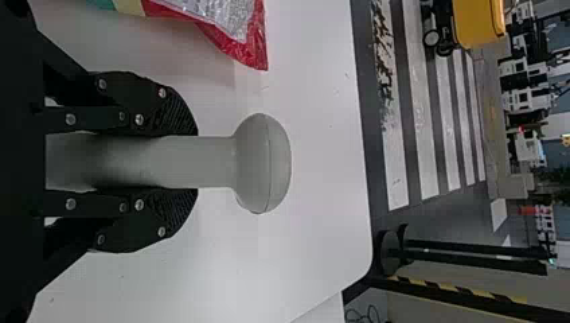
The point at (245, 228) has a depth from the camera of 1 foot.
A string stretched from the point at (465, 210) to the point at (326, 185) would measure 14 feet.
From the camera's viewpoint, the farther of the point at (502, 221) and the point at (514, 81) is the point at (514, 81).
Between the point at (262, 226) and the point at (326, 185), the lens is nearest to the point at (262, 226).
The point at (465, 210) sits 13 feet from the camera.
